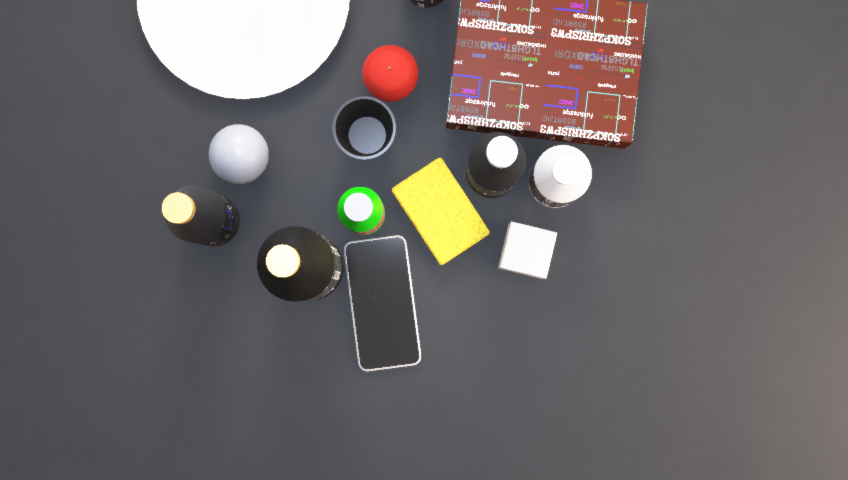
Find the depth of the cup seen at x=364, y=127. Answer in metres. Answer: roughly 1.60 meters
What is the depth value of the bottle seen at x=559, y=176 (metres)? Answer: roughly 1.46 meters
What is the depth value of the ball seen at x=238, y=154 (metres)? Answer: roughly 1.54 meters
Can you tell how far the spot at x=18, y=129 is from the camera (metres)? Answer: roughly 1.60 meters
From the camera, how far is the spot at x=616, y=167 (metres)? Answer: roughly 1.60 meters
I'd like the distance from the camera to the spot at x=649, y=385. Answer in metres. Answer: roughly 1.59 meters
